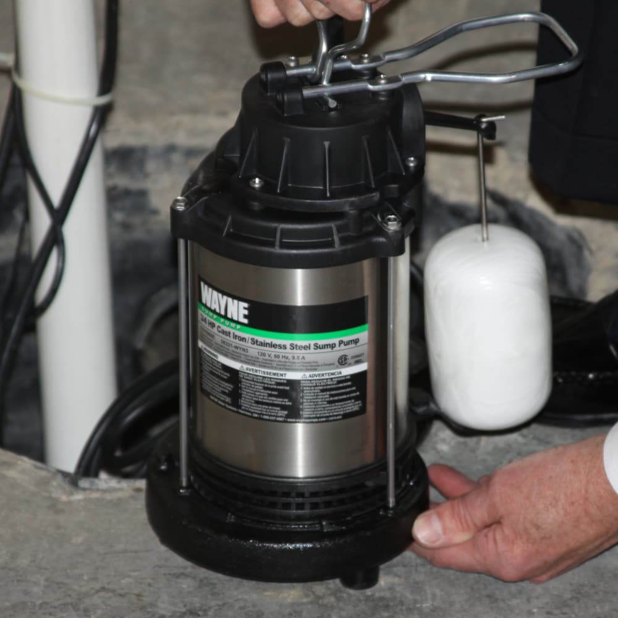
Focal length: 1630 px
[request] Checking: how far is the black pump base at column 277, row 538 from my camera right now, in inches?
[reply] 42.3
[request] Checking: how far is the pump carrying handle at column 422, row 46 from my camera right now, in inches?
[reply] 43.4
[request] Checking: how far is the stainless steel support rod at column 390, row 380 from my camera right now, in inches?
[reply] 41.6
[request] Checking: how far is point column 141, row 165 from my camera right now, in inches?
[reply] 62.5
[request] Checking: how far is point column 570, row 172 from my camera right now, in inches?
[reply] 50.3
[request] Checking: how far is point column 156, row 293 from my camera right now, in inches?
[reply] 64.8
